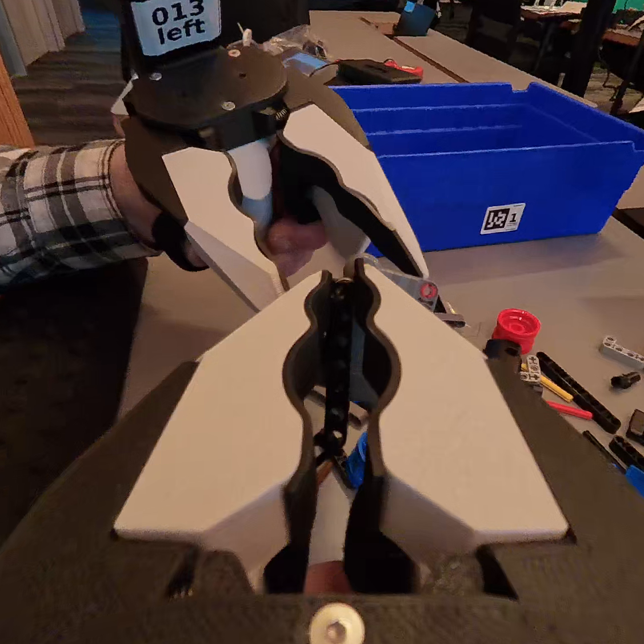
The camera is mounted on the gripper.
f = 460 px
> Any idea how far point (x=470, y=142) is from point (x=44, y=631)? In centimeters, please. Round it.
63 cm
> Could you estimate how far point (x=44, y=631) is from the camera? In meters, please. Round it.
0.05 m
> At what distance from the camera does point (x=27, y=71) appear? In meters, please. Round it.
3.78 m
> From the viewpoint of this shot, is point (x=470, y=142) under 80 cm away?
Yep
